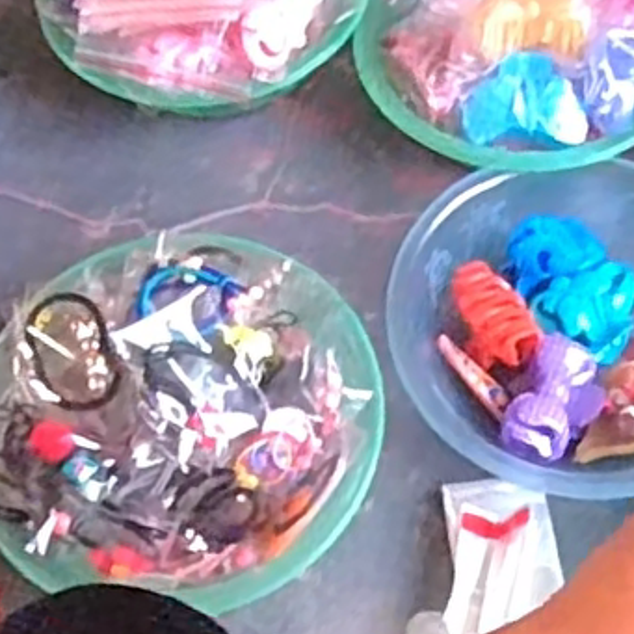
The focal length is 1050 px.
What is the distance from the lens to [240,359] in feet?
1.999

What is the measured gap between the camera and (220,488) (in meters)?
0.596

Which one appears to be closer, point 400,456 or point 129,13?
point 400,456

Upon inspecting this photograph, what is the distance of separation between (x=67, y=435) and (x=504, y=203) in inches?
12.68

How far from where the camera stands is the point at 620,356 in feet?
2.265

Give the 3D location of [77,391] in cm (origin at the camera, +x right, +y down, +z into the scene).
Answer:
(-13.6, 4.3, 61.6)

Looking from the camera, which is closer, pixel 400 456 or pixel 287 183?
pixel 400 456

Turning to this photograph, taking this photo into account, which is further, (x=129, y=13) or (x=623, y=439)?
(x=129, y=13)

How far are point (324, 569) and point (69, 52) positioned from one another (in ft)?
1.323

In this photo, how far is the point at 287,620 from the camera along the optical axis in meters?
0.643

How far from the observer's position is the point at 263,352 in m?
0.616

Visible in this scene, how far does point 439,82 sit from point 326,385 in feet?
0.796

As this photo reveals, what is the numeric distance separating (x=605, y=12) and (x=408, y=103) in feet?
0.490

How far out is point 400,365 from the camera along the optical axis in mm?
647

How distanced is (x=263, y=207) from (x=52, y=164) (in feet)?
0.554

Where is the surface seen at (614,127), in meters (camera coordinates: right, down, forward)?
(0.205, -0.131, 0.708)

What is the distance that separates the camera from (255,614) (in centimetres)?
63.9

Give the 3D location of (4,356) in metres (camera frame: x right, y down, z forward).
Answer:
(-0.182, 0.024, 0.638)

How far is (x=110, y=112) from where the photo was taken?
2.793 feet

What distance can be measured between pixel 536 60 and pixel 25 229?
387 mm

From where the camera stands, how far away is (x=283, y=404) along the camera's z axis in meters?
0.607
